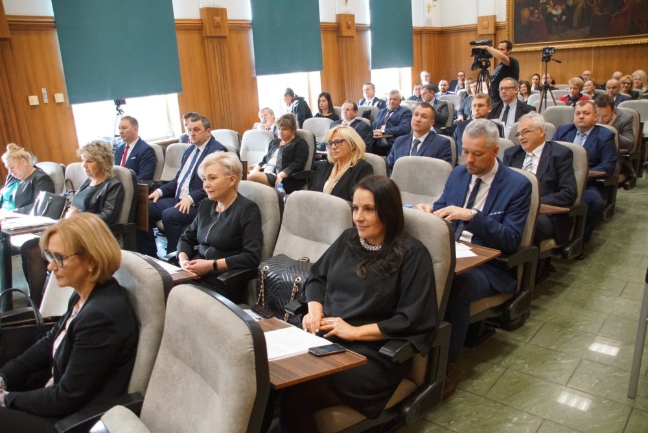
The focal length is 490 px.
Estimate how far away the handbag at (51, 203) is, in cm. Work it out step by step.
Edges: (34, 202), (65, 209)
Actual size ≈ 22.6 cm
Size in the image = √((65 − 34)² + (209 − 202)²) = 32 px
Distance = focal length × actual size ÷ size in the image = 490 × 22.6 ÷ 32 = 346.1 cm
